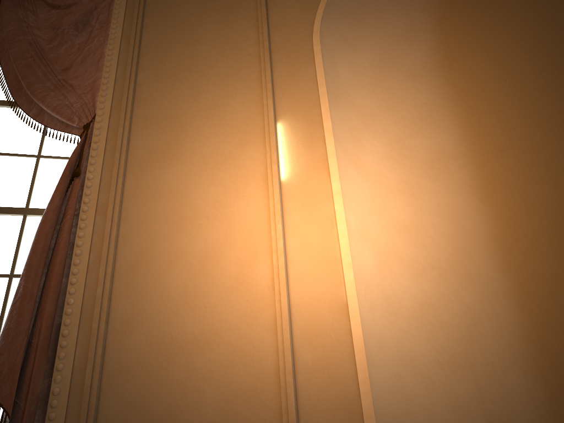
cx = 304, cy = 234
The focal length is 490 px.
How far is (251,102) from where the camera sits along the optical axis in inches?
77.2

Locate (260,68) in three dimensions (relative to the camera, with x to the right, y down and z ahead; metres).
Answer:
(-0.18, -0.69, 2.03)

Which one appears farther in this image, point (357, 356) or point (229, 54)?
point (229, 54)

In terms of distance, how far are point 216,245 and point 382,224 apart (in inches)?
23.0

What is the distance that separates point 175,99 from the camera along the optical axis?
212cm

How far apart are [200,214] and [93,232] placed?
44cm

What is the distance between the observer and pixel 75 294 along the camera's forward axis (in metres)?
1.74

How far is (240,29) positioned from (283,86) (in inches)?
18.8

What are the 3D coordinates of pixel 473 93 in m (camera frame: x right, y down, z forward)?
(0.70, -0.58, 2.02)

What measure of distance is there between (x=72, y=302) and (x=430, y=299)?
4.08ft

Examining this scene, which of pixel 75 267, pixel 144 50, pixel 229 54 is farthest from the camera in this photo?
pixel 144 50

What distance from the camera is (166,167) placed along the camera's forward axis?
1945 millimetres

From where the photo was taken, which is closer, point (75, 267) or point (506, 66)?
point (75, 267)

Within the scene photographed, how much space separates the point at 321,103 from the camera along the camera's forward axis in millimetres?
1795

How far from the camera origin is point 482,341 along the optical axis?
1574 mm

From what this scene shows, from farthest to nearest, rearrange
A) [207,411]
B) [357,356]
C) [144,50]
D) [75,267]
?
[144,50], [75,267], [207,411], [357,356]

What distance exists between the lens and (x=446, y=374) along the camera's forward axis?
151 cm

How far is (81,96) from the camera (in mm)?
2265

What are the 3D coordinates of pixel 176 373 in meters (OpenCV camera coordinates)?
(-0.40, 0.43, 1.52)

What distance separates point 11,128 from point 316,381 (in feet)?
6.51

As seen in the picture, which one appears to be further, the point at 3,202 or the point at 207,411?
the point at 3,202

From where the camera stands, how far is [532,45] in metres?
1.86

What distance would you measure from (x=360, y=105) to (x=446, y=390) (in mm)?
1135
